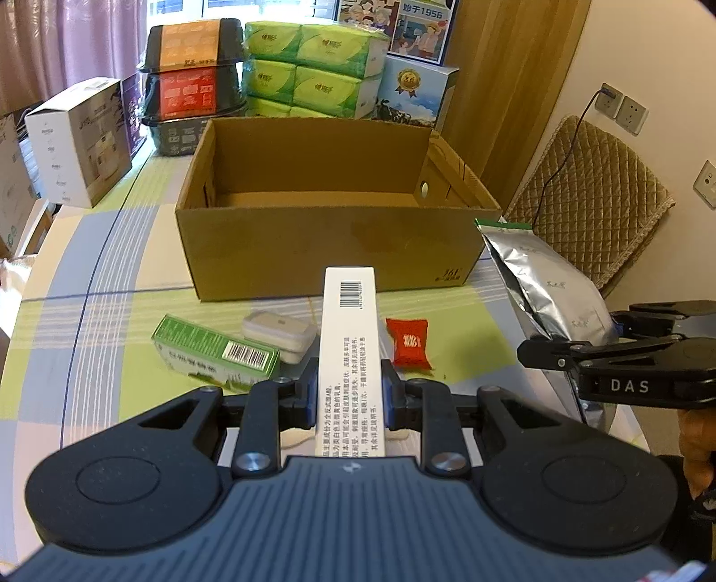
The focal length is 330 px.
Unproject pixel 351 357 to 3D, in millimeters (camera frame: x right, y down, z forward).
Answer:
(0, 30, 136)

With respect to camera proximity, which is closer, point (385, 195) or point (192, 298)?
point (192, 298)

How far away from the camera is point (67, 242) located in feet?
1.206

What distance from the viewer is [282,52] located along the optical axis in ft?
1.614

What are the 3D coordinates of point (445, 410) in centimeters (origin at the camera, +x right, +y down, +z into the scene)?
(2.5, 3.4, 8.3)

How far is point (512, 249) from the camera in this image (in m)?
0.202

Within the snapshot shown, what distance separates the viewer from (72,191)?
1.284ft

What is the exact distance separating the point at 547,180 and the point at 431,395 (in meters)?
1.010

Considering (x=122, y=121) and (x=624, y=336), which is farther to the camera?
(x=122, y=121)

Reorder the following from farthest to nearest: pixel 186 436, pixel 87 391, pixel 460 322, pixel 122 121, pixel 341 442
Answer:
pixel 122 121 → pixel 460 322 → pixel 87 391 → pixel 341 442 → pixel 186 436

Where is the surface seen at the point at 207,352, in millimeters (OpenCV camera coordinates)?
(-120, 56, 258)

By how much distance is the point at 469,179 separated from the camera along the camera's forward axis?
1.282 feet

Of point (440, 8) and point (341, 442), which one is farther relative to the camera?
point (440, 8)

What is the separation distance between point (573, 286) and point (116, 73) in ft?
5.441

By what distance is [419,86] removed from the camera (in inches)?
21.61

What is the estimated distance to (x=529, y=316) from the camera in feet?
0.629

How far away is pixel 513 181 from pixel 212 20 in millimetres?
1031

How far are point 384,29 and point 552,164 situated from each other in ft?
2.095

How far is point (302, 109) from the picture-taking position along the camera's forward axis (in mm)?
557

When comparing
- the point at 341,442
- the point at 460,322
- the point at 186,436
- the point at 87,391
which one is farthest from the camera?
the point at 460,322

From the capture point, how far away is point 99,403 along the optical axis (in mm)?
248

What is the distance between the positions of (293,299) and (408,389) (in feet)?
0.939

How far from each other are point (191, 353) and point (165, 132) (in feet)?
1.499
